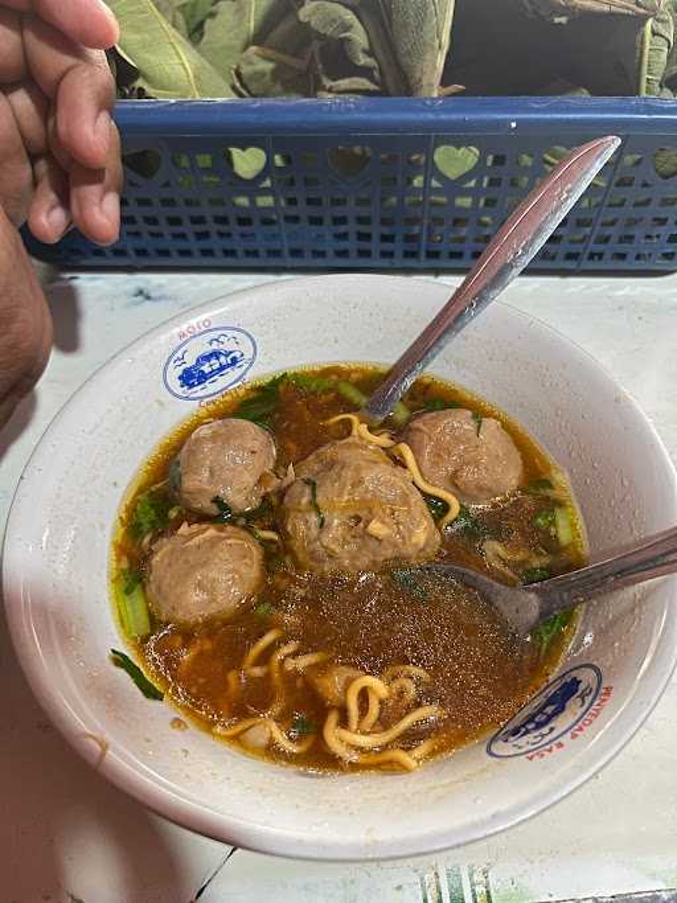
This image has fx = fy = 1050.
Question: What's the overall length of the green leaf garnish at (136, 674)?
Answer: 20 millimeters

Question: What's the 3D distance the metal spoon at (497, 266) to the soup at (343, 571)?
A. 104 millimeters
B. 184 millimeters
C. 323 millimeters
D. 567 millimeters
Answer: A

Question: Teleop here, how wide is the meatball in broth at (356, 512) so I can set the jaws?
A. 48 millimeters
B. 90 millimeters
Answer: A

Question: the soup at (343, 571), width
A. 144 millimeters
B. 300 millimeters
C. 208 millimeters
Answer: A

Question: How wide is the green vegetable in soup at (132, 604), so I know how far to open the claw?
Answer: 9 millimeters

